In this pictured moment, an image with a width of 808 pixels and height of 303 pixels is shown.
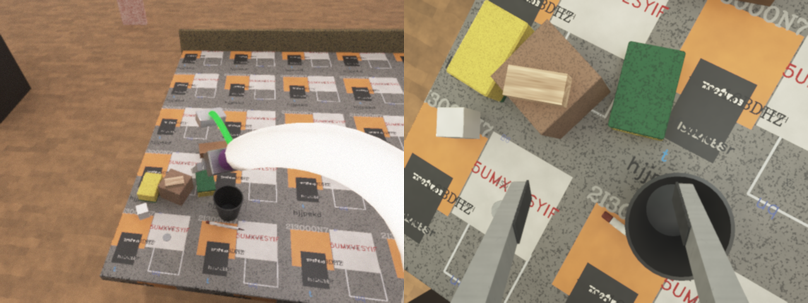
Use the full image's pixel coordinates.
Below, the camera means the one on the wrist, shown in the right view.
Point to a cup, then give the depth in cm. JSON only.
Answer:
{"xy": [661, 227], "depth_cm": 31.3}

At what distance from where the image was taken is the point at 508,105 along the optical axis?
1.140 ft

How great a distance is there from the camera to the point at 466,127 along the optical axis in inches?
12.87

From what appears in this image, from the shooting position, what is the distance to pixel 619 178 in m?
0.325

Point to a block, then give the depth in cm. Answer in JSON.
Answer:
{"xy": [537, 85], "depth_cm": 26.2}

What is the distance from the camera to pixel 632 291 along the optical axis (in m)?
0.320

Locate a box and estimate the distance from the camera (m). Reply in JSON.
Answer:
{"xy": [558, 59], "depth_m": 0.275}

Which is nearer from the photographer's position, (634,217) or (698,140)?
(634,217)

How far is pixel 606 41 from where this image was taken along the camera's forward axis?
13.03 inches

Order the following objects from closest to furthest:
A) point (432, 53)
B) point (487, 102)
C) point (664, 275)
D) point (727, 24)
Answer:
point (664, 275)
point (727, 24)
point (487, 102)
point (432, 53)

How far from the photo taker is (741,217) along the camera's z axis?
0.304 m

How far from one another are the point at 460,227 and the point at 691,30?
0.347m

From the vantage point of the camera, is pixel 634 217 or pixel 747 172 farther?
pixel 747 172

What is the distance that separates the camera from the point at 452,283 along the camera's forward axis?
0.353 m

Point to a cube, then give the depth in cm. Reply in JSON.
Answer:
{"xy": [458, 123], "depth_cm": 32.1}

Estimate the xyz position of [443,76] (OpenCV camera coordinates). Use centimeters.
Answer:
(-19.8, -9.1, 36.2)

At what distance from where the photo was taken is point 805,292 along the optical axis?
29.3 cm

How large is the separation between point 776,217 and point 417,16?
64.40 inches

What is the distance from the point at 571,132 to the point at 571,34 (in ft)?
0.366

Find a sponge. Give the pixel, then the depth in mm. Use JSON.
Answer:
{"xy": [646, 90], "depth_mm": 292}

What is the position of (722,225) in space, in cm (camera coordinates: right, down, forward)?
(9.7, 6.1, 24.6)

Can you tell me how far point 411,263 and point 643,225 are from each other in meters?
0.292
